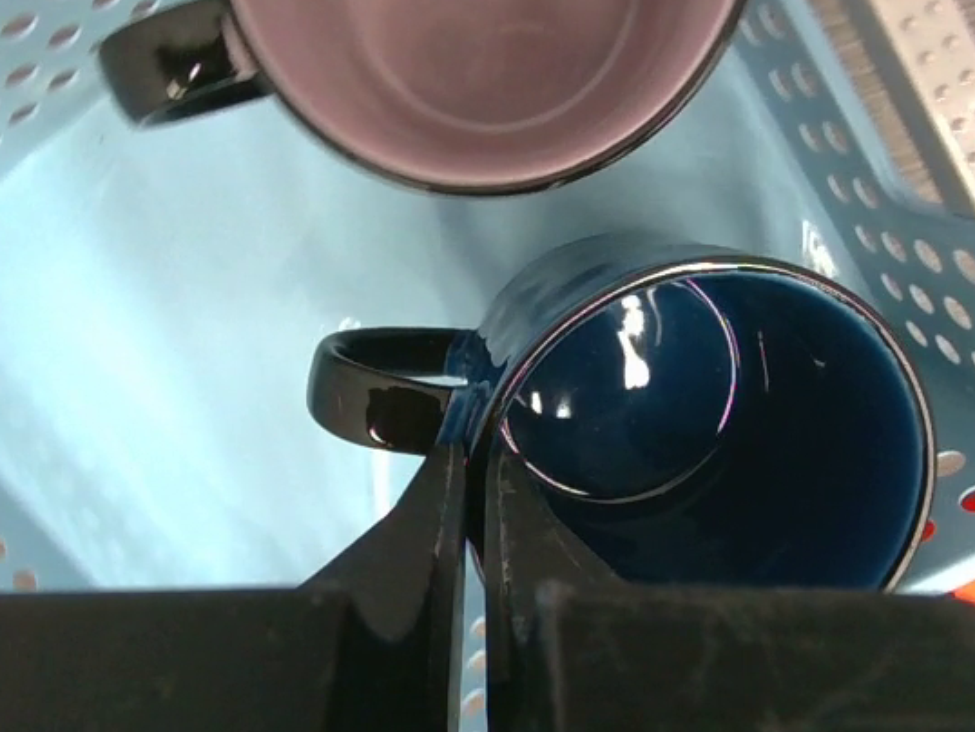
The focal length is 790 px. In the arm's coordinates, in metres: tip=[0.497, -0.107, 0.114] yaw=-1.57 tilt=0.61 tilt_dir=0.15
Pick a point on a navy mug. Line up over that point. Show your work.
Navy mug: at (689, 379)
Where the gripper would land: (501, 345)
Gap right in the picture ~ 0.048 m
Gap up in the picture ~ 0.005 m (measured parallel to the ground, though from here the point appears below the landing spot)
Picture right, in the arm's axes = (cos(yaw), sin(yaw)) = (cos(-1.57), sin(-1.57)) = (0.001, -1.000)
Picture up, in the arm's axes = (-sin(yaw), cos(yaw)) = (1.000, 0.001)
Move = gap right * picture right + gap up * picture up = 0.048 * (0.001, -1.000) + 0.005 * (1.000, 0.001) = (0.005, -0.048) m
Target = tip + move = (0.497, -0.107) + (0.005, -0.048) = (0.502, -0.155) m
Length of the move = sqrt(0.005**2 + (-0.048)**2) = 0.048 m
Lined up already (within 0.02 m)? 0.048 >= 0.02, so no
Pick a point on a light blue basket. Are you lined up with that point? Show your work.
Light blue basket: at (33, 287)
Where the gripper would land: (501, 345)
Gap right in the picture ~ -0.145 m
Gap up in the picture ~ 0.015 m
Picture right, in the arm's axes = (cos(yaw), sin(yaw)) = (cos(-1.57), sin(-1.57)) = (0.001, -1.000)
Picture up, in the arm's axes = (-sin(yaw), cos(yaw)) = (1.000, 0.001)
Move = gap right * picture right + gap up * picture up = -0.145 * (0.001, -1.000) + 0.015 * (1.000, 0.001) = (0.015, 0.145) m
Target = tip + move = (0.497, -0.107) + (0.015, 0.145) = (0.512, 0.038) m
Length of the move = sqrt(0.015**2 + 0.145**2) = 0.146 m
Lined up (within 0.02 m)? 0.146 >= 0.02, so no
